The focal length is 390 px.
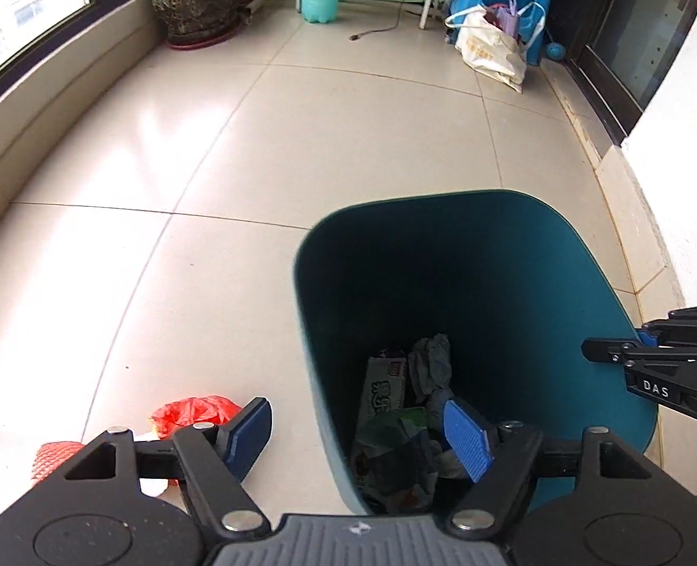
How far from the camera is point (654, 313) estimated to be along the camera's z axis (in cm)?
57.0

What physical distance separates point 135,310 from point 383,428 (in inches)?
15.66

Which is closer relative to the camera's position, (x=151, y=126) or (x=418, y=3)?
(x=151, y=126)

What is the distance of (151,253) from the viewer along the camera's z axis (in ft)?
1.934

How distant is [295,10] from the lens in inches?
51.86

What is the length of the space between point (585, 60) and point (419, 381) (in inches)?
54.77

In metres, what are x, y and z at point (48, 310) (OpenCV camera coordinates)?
(-0.494, 0.033, 0.515)

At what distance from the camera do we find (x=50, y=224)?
618 millimetres

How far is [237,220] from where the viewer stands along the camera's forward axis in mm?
638

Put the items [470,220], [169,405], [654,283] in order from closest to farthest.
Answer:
[470,220] < [169,405] < [654,283]

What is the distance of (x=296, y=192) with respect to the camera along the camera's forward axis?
683mm

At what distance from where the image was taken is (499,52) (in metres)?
0.973

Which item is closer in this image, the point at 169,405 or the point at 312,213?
the point at 169,405

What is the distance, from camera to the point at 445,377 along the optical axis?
0.439m

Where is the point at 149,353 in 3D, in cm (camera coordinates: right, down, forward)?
(-27.5, 9.2, 49.4)

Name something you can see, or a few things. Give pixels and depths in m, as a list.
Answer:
- teal bin (547, 287): 0.302 m
- floor (310, 135): 0.788 m

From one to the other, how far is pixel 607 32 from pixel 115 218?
65.27 inches

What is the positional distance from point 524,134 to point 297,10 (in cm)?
106.0
